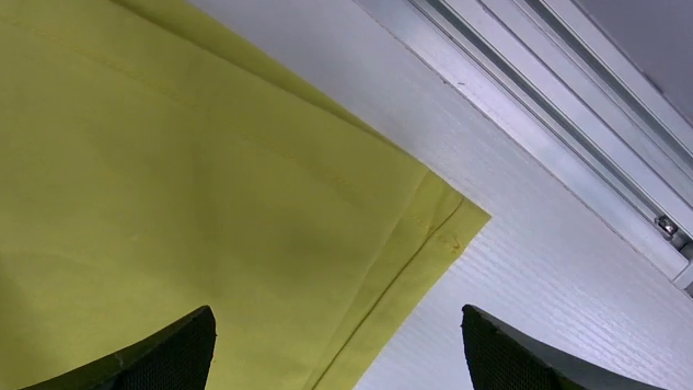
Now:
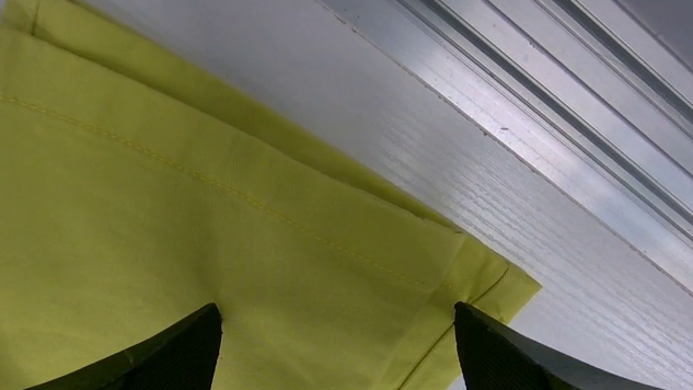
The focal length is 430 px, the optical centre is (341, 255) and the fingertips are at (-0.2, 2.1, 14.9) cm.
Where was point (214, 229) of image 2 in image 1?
[208, 155]
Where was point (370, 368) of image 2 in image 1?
[343, 293]
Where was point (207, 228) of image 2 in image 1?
[202, 155]
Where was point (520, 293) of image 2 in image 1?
[473, 222]
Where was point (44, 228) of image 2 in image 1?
[46, 150]
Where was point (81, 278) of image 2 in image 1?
[81, 201]
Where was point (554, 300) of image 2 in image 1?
[500, 231]
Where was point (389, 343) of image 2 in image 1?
[359, 267]
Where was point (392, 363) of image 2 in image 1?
[361, 287]
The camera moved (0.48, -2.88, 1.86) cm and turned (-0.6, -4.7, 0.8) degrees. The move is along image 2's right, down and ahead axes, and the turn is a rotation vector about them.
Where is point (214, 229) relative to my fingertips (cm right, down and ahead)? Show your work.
In image 1: (208, 155)
Lens distortion: small
Without the rotation = (208, 155) rotated by (0.6, 4.7, -0.8) degrees = (244, 154)
Shift in y = 154 − 229 = -75 px
Pixels from centre = 154 − 255 = -101 px
Depth = (focal length × move down − pixels from centre × move ahead) / shift = (430 × (-2.88) − (-101) × 1.86) / (-75) = (-1238.4 − (-187.86)) / (-75) = -1050.54 / (-75) = 14.0 cm
Right of the camera = (x − centre x) × depth / focal length = (214 − 341) × 14.0 / 430 = -4.1 cm
Down from the camera = (y − centre y) × depth / focal length = (229 − 255) × 14.0 / 430 = -0.8 cm
From the fingertips = (right, down, depth) − fingertips = (-4.1, -0.8, 14.0) − (-0.2, 2.1, 14.9) = (-3.9, -2.9, -0.9) cm
If I closed now, would that point be between the fingertips? no
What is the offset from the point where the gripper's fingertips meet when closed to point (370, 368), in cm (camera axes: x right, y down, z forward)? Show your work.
In image 1: (343, 293)
Lens distortion: small
Without the rotation = (343, 293) rotated by (0.6, 4.7, -0.8) degrees = (379, 288)
Shift in y = 288 − 368 = -80 px
Pixels from centre = 288 − 255 = 33 px
Depth = (focal length × move down − pixels from centre × move ahead) / shift = (430 × (-2.88) − 33 × 1.86) / (-80) = (-1238.4 − 61.38) / (-80) = -1299.78 / (-80) = 16.2 cm
Right of the camera = (x − centre x) × depth / focal length = (370 − 341) × 16.2 / 430 = 1.1 cm
Down from the camera = (y − centre y) × depth / focal length = (368 − 255) × 16.2 / 430 = 4.3 cm
From the fingertips = (right, down, depth) − fingertips = (1.1, 4.3, 16.2) − (-0.2, 2.1, 14.9) = (1.3, 2.2, 1.3) cm
If I closed now, would that point be between the fingertips? no
